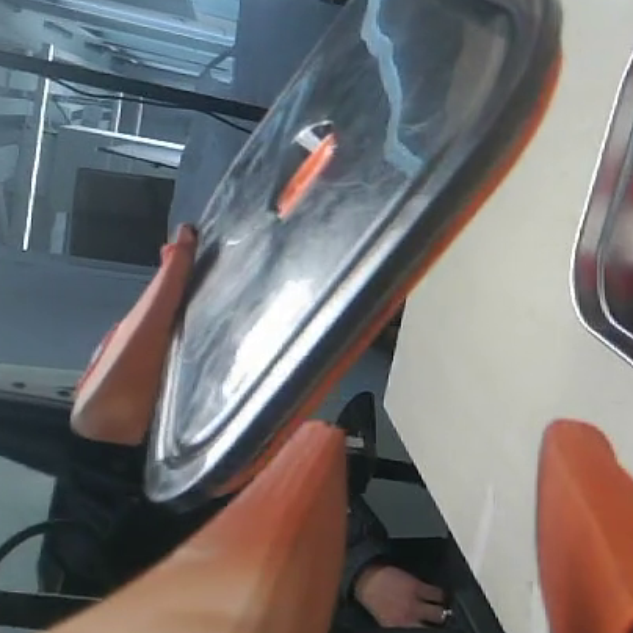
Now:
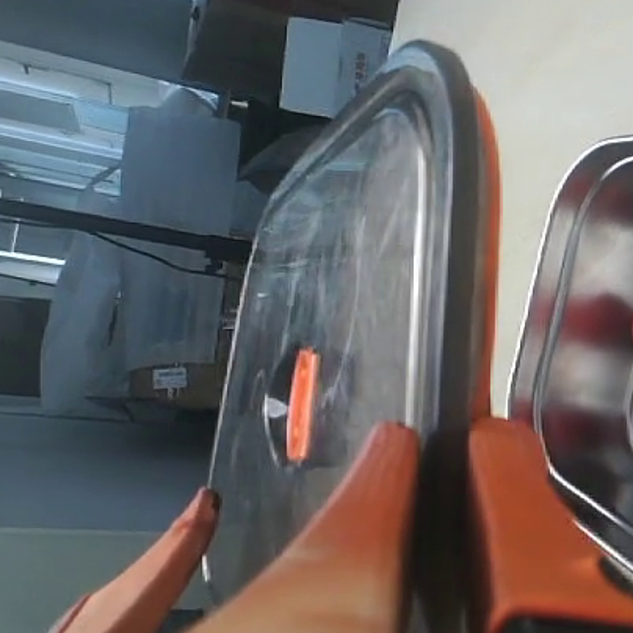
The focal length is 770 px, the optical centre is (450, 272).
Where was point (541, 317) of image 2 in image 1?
[608, 181]
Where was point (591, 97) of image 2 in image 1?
out of view
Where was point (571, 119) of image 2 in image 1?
out of view
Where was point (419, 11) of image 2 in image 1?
out of view
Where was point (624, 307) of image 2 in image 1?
out of view
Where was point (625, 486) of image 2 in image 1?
out of view
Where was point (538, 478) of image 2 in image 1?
on the gripper
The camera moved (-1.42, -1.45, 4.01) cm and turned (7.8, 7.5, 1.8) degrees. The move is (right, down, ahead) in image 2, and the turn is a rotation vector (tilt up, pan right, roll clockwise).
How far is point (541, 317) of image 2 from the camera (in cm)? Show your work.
In image 1: (608, 181)
Lens distortion: small
Corrected for the turn = (608, 181) rotated by (-7.8, -7.5, -1.8) degrees = (503, 284)
Disparity in x = 503 − 541 = -38 px
Pixels from centre = 503 − 450 = 53 px
Depth = (focal length × move right − pixels from centre × move ahead) ÷ disparity = (770 × (-1.42) − 53 × 4.01) ÷ (-38) = (-1093.4 − 212.53) ÷ (-38) = -1305.93 ÷ (-38) = 34.4 cm
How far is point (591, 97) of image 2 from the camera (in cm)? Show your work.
In image 1: out of view, so can't triangulate
Depth ≈ 46.1 cm
